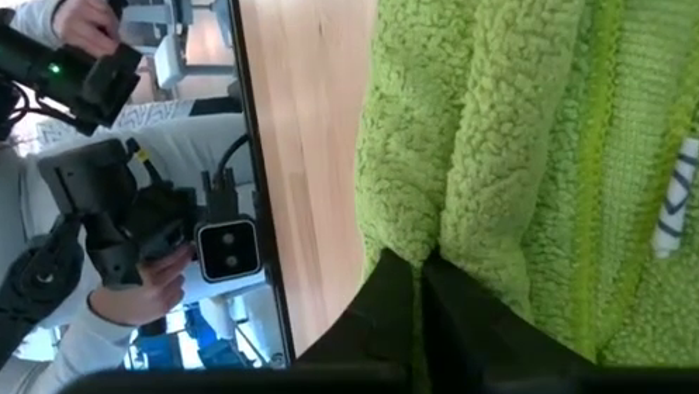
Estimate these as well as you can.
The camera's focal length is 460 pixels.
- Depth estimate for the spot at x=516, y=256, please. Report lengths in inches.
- 3.5 in
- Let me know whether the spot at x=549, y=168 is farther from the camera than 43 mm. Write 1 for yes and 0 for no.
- 1
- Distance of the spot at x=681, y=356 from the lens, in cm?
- 8.4 cm
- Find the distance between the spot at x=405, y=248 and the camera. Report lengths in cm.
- 9.4 cm
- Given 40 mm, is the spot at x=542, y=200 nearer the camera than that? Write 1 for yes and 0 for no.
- 0
